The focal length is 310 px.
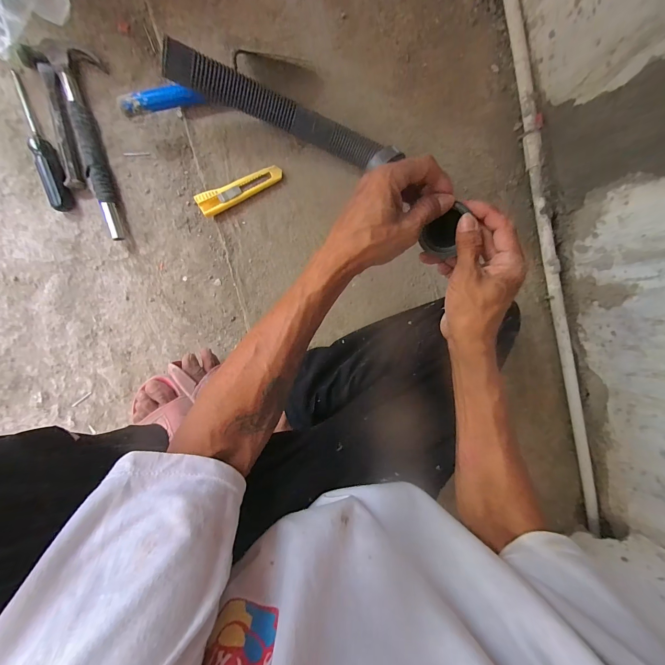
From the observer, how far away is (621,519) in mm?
569

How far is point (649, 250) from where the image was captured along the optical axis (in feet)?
1.50

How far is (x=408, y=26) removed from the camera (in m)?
0.53

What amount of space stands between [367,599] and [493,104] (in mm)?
747

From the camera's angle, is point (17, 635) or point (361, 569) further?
point (361, 569)

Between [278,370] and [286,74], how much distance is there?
1.646 ft

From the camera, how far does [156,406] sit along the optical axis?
51.2cm

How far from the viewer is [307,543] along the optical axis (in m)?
0.24

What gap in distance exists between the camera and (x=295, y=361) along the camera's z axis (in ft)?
0.93

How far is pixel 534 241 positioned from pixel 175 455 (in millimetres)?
679

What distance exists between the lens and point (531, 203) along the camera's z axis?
582 millimetres

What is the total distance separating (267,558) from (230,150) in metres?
0.55

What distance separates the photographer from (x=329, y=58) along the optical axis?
51.3 centimetres

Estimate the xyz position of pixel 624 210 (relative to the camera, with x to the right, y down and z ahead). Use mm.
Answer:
(446, -186, 472)

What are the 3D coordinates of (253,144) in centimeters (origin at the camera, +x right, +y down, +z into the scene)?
(-12.9, -30.5, 50.4)

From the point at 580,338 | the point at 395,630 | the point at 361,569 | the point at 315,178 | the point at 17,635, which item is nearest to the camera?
the point at 17,635

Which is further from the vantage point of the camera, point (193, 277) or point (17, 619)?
point (193, 277)

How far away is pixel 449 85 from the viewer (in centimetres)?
55.4

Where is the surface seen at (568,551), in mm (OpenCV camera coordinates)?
(204, 190, 268)

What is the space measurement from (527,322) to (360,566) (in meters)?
0.56

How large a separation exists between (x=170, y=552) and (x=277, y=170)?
49.9 cm

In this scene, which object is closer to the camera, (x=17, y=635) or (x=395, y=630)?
(x=17, y=635)

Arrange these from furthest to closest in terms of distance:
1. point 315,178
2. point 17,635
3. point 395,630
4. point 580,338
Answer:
point 580,338
point 315,178
point 395,630
point 17,635
